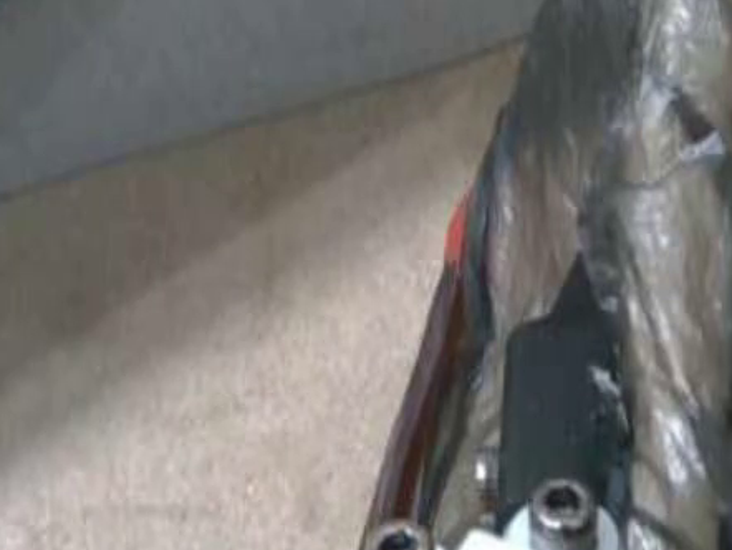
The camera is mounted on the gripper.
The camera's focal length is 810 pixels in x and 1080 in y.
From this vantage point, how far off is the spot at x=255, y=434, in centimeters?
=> 58.7 cm
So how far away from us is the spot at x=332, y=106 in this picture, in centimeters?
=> 70.4 cm
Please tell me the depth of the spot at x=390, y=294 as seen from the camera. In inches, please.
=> 23.4 in
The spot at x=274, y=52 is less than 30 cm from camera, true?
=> no
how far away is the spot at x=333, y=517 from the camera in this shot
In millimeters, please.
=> 536 mm
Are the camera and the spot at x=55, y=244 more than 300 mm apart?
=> yes
